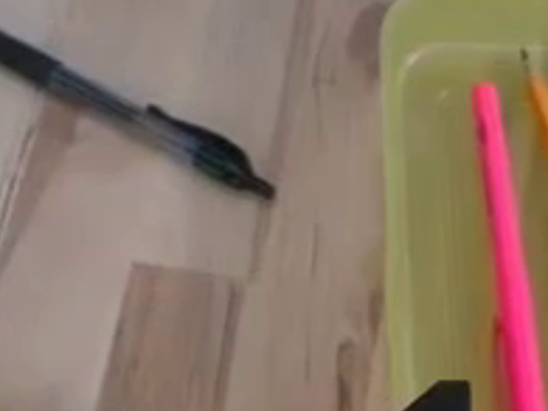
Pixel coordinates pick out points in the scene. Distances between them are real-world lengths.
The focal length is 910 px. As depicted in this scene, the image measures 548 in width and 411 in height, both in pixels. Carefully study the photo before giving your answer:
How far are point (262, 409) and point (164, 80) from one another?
0.125 metres

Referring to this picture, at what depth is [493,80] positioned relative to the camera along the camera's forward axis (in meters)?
0.336

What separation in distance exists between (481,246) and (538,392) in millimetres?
58

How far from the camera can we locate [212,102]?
347 mm

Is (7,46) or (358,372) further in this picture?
(7,46)

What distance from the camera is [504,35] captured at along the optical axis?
0.338 metres

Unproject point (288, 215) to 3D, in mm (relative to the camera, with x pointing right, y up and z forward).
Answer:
(6, -4, 331)

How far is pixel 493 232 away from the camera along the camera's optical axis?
12.19 inches

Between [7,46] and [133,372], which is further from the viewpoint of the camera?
[7,46]

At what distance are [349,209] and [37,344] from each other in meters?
0.113

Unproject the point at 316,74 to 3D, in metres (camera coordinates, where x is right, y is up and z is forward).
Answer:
(0.017, 0.048, 0.346)

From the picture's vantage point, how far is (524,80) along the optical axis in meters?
0.335

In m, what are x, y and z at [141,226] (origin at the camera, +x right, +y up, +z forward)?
(-0.043, -0.008, 0.335)

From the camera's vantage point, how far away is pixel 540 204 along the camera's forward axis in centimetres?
32.0

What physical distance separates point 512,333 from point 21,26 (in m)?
0.210

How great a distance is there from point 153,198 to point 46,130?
45mm

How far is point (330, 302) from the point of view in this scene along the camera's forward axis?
1.048ft

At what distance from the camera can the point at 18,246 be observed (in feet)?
1.106

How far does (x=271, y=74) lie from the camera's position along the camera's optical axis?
1.141ft

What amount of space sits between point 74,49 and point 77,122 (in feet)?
0.094
